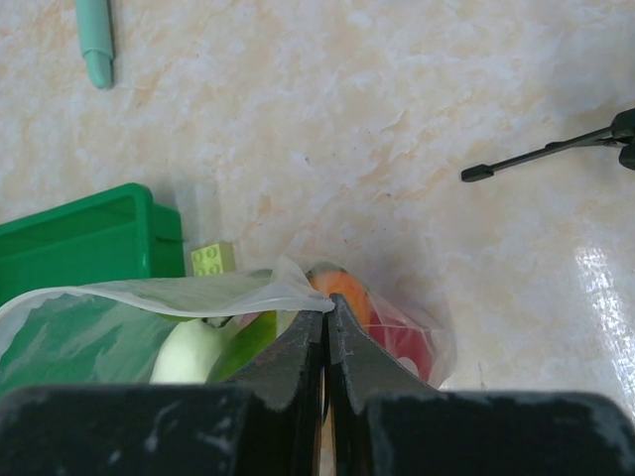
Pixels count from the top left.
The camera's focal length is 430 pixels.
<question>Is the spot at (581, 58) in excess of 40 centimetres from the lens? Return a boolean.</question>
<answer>False</answer>
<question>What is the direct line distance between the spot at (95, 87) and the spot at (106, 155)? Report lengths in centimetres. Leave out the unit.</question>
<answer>8.8</answer>
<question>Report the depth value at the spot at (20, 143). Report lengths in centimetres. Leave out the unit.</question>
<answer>55.8</answer>
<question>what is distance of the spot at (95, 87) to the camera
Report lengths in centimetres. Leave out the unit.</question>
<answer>51.3</answer>
